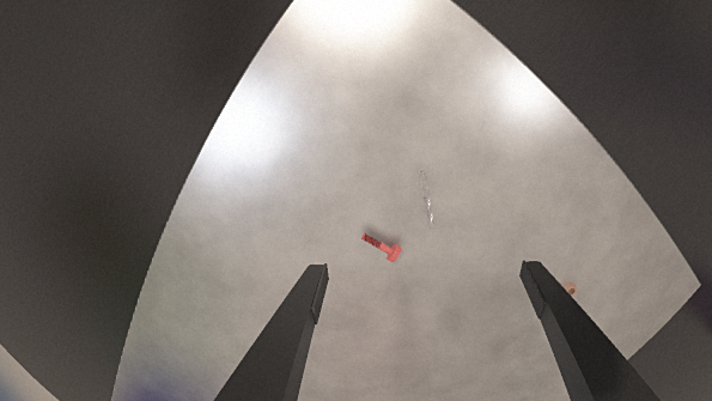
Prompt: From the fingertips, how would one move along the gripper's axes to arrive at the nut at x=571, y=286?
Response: The nut at x=571, y=286 is 21.0 cm right, 19.3 cm down and 21.2 cm forward.

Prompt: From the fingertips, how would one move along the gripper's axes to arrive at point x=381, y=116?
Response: Point x=381, y=116 is 2.7 cm left, 0.8 cm up and 22.8 cm forward.

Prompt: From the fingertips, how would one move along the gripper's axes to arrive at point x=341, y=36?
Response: Point x=341, y=36 is 6.3 cm left, 8.5 cm up and 23.2 cm forward.

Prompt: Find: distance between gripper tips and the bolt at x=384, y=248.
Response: 24.3 cm away.

